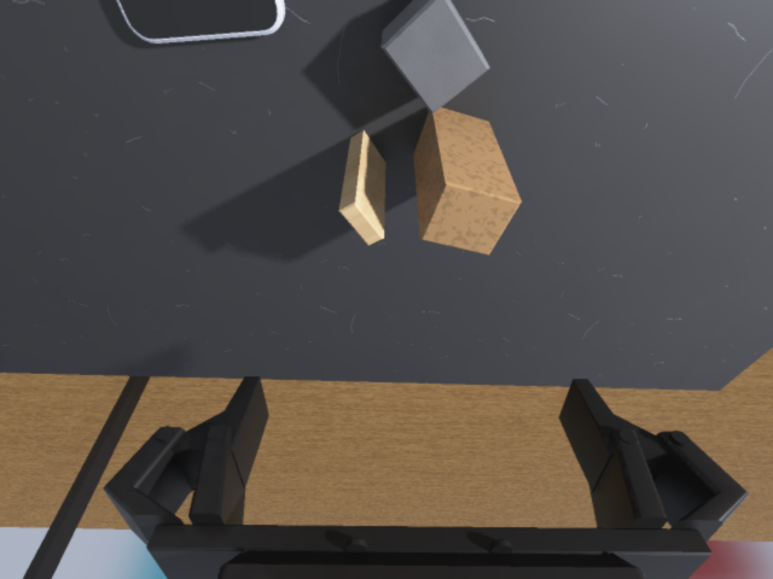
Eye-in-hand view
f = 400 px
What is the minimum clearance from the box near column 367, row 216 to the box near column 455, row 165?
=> About 1.7 cm.
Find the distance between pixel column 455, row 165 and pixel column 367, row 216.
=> About 4.3 cm.
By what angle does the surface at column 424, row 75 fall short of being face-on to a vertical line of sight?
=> About 0°.
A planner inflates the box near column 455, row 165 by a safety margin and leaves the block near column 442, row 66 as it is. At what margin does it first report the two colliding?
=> About 0.6 cm.
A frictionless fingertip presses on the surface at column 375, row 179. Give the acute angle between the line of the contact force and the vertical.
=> About 90°.
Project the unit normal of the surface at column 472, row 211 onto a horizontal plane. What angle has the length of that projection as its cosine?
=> About 90°.
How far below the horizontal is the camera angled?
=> About 44°.
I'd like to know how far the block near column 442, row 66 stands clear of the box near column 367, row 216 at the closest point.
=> About 3.8 cm.
